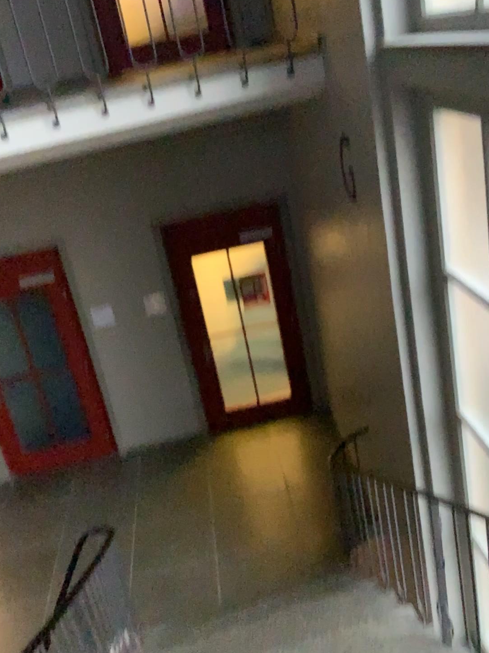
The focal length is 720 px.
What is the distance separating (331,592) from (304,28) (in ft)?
11.5

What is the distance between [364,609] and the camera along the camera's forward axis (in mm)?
4195

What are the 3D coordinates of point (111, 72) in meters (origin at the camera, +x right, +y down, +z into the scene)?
(-0.75, -1.44, 4.06)

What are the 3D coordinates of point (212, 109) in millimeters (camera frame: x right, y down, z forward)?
(-193, -1321, 4369)

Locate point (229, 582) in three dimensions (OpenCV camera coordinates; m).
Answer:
(-0.10, 1.78, 5.02)

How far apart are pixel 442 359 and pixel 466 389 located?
0.26 metres

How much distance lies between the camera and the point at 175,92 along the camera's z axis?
14.0 ft

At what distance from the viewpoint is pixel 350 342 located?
4981 millimetres

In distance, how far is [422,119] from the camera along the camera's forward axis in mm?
3431

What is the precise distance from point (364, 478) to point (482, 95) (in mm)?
2914

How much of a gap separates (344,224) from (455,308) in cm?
99

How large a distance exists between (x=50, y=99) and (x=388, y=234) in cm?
201

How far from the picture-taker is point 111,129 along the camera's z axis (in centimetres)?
416

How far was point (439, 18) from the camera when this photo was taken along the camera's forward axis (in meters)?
3.03

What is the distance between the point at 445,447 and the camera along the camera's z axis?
4.14 m

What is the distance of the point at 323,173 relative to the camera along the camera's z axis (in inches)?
190

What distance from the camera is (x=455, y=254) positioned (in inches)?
144
